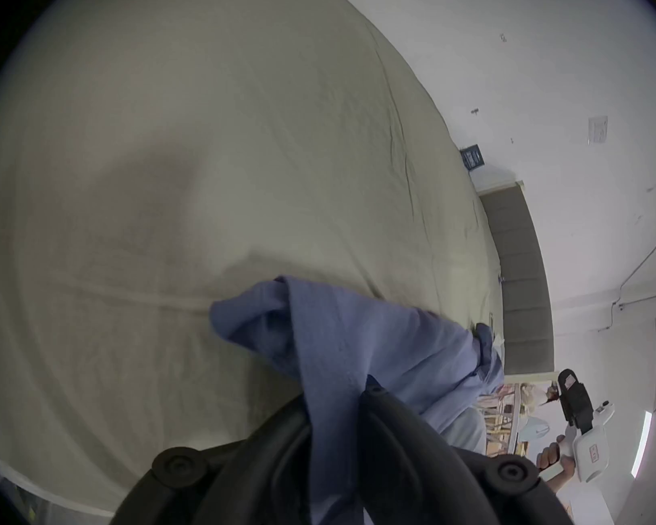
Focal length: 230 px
> camera to point (228, 113) longer than camera to point (417, 292)? Yes or no?
no
> Depth reading at point (368, 119) in metres?
about 0.225 meters
> Between point (353, 116) and point (233, 437), which is nearer the lens?
point (233, 437)
> Please determine how far apart point (446, 255) and point (368, 119) are. Report lengths in metres.
about 0.241 meters
> Work out how far point (237, 279) is from point (417, 292). Report lengths in metres.
about 0.191 meters
> Can you see whether point (446, 255) or point (237, 279) is farther from the camera?
point (446, 255)
